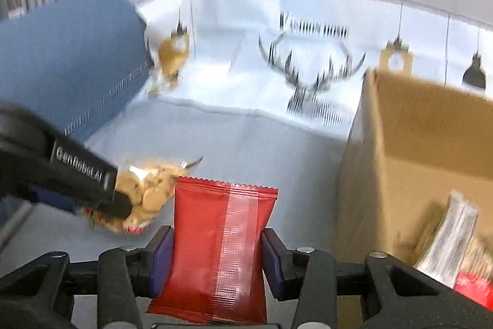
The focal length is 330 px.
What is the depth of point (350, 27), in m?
0.522
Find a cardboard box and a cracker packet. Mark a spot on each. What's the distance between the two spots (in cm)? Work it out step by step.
Cardboard box: at (422, 141), depth ≈ 33.6 cm
Cracker packet: at (148, 183), depth ≈ 23.6 cm
Gap across the image ≈ 29.6 cm
Depth gap = 33.6 - 23.6 = 10.0 cm
Total distance = sqrt(gap across the image^2 + depth gap^2) = sqrt(29.6^2 + 10.0^2) = 31.2 cm
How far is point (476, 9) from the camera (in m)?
0.424
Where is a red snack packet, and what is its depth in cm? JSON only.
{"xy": [214, 282], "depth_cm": 12.5}
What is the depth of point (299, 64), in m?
0.563
